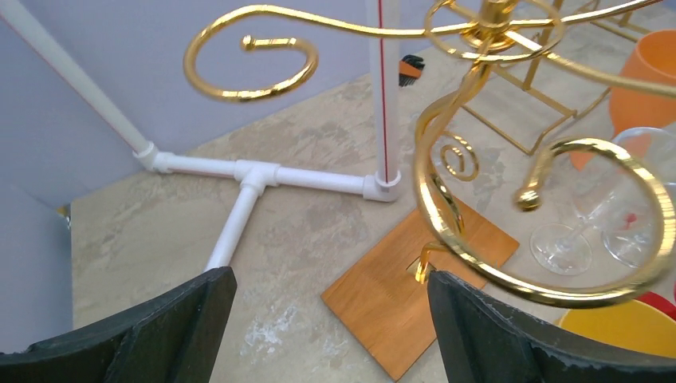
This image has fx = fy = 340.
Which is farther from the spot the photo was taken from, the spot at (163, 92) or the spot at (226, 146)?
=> The spot at (226, 146)
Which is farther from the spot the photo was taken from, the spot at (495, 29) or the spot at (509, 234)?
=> The spot at (509, 234)
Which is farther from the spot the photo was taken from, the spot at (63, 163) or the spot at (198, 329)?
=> The spot at (63, 163)
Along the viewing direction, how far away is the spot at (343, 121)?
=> 22.3 inches
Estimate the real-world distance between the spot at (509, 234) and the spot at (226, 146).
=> 17.5 inches
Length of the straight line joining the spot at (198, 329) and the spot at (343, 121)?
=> 19.1 inches
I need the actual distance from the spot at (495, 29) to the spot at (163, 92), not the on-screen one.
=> 18.8 inches
